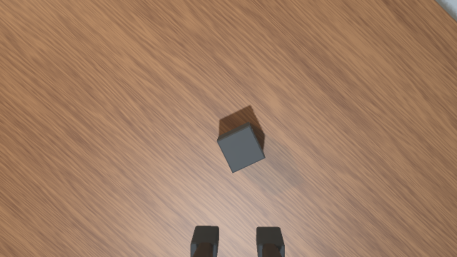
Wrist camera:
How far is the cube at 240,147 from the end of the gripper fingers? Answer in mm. 262 millimeters.
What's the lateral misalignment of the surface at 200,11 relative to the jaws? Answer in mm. 46 millimeters to the left.
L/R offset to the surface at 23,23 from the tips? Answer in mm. 261 millimeters to the left.
